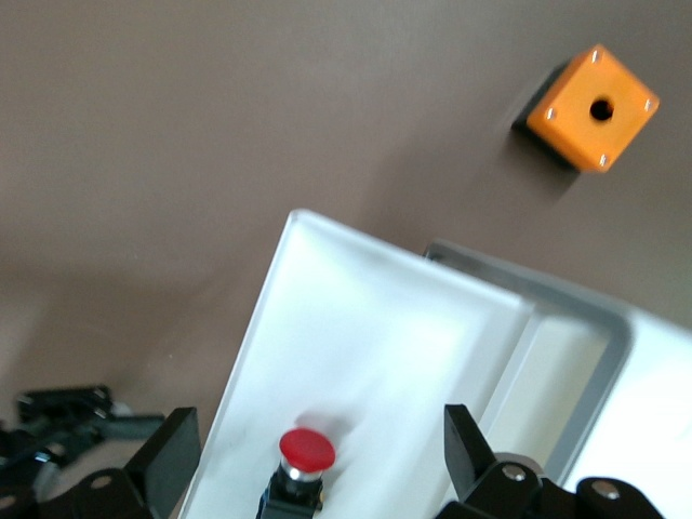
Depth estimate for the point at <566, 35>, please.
About 400 mm from the camera.
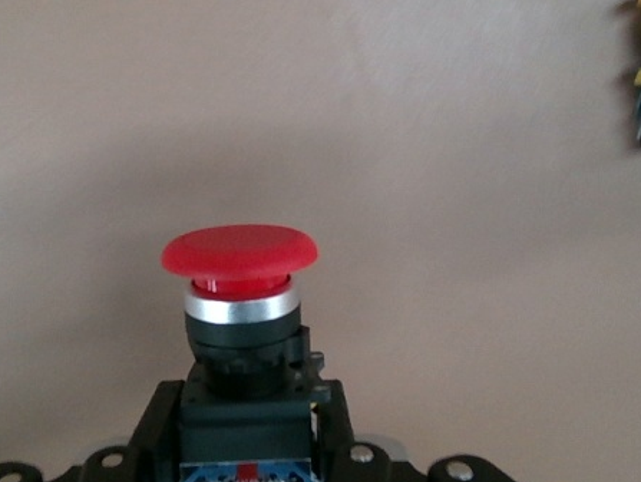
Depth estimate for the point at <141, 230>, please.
About 297 mm from the camera.
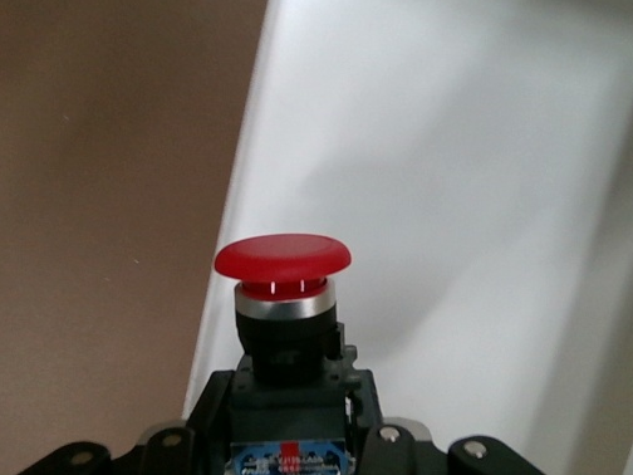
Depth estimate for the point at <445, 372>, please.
About 217 mm from the camera.
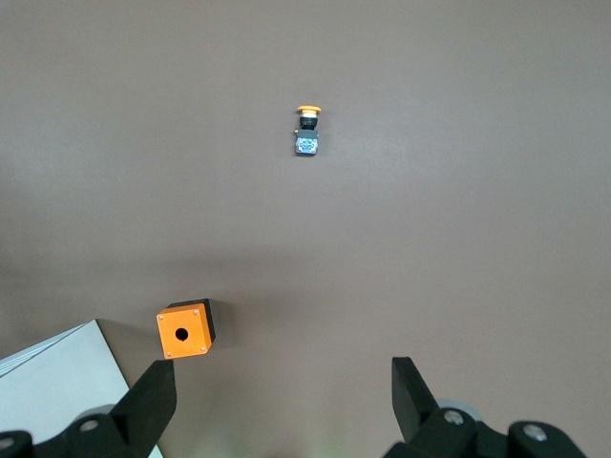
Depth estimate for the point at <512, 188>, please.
About 644 mm from the camera.
